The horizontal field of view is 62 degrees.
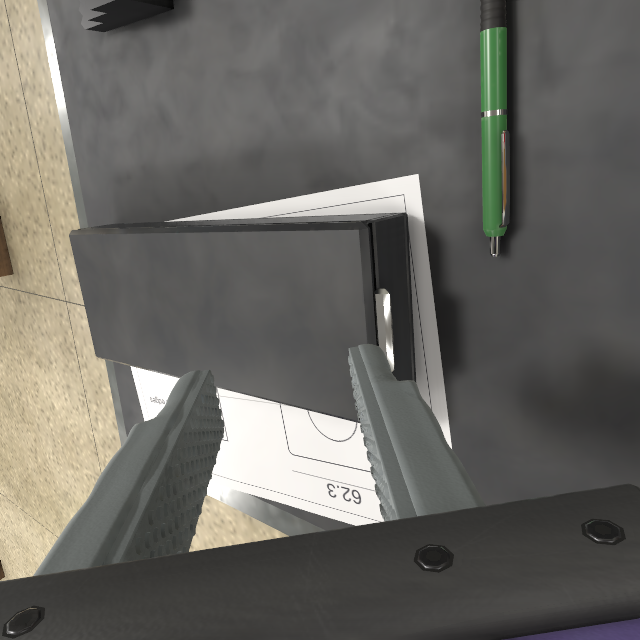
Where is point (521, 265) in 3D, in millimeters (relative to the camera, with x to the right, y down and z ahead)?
(89, -24, 233)

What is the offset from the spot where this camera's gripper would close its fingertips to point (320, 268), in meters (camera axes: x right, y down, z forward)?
(0.012, -0.049, 0.067)

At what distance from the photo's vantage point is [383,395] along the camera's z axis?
136mm

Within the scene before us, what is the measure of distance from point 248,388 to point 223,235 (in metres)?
0.089

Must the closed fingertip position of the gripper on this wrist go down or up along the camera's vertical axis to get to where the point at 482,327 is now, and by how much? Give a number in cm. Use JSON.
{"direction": "up", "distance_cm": 2.1}

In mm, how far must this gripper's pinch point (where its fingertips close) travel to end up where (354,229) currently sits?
85

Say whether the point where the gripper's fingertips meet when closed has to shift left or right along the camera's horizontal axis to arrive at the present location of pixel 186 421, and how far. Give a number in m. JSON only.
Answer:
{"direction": "left", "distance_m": 0.024}

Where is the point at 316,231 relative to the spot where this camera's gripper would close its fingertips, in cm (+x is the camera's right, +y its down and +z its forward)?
(1.0, -6.5, 6.2)

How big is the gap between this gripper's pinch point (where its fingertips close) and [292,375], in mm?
98

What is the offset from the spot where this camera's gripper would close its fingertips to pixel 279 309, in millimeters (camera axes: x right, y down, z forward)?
(-9, -30, 91)

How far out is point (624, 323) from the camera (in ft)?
0.701

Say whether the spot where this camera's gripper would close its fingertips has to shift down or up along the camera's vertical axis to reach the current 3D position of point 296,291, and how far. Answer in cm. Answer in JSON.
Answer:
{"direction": "up", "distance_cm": 3.8}

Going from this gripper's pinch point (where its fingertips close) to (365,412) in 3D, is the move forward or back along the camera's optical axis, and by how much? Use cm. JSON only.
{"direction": "back", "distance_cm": 5.1}

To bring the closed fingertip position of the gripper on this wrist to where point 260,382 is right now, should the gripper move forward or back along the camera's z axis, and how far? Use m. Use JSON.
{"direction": "forward", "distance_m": 0.116}

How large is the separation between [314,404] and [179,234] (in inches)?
4.98

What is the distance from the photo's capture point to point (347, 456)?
329 mm

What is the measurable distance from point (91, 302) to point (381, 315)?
9.85 inches

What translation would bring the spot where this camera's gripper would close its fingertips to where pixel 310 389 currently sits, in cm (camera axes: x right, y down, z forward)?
(0.7, 1.2, 9.3)

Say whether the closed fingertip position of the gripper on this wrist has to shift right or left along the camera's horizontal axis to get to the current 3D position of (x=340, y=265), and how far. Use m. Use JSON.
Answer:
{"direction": "right", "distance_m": 0.021}

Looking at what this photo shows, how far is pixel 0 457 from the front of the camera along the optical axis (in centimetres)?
372.1
